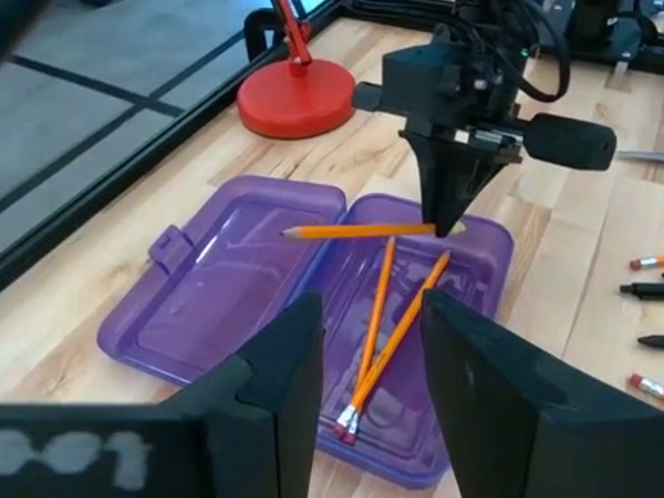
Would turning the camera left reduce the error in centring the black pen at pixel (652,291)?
no

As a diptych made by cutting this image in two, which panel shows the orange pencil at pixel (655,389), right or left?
right

